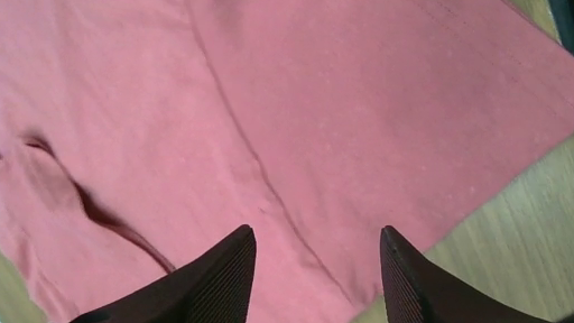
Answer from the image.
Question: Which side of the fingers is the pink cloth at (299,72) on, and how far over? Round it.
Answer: 1 cm to the left.

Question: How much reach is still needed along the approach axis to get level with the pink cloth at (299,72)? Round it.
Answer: 10 cm.

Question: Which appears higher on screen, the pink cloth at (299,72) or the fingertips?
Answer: The pink cloth at (299,72).

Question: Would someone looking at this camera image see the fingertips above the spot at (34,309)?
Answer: Yes.

